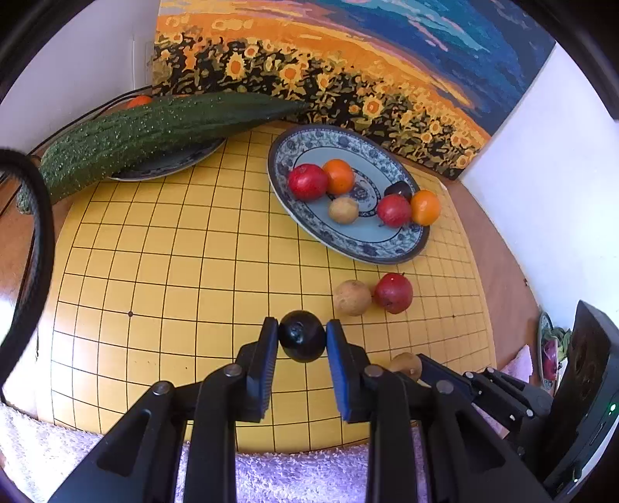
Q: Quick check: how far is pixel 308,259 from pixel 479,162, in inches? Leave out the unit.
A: 16.0
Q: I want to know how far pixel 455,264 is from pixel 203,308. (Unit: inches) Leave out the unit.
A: 10.8
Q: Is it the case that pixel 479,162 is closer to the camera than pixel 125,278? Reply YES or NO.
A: NO.
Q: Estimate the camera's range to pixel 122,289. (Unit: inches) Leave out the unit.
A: 4.7
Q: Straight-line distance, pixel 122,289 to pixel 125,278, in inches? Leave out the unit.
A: 0.3
